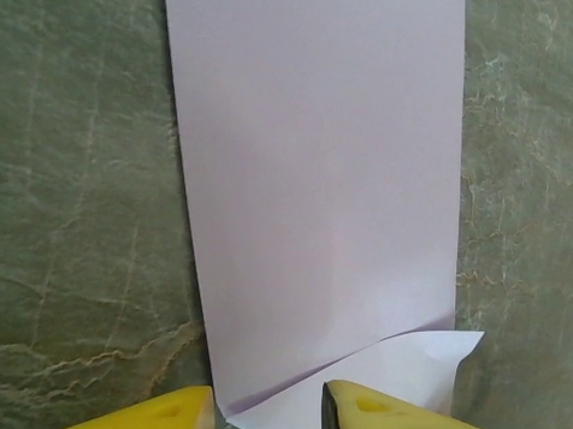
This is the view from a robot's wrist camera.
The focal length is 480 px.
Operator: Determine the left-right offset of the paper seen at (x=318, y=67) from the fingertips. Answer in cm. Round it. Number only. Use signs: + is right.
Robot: +1
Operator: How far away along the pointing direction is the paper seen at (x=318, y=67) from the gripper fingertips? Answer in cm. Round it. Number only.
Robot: 5
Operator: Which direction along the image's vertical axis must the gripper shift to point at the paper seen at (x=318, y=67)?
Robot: up
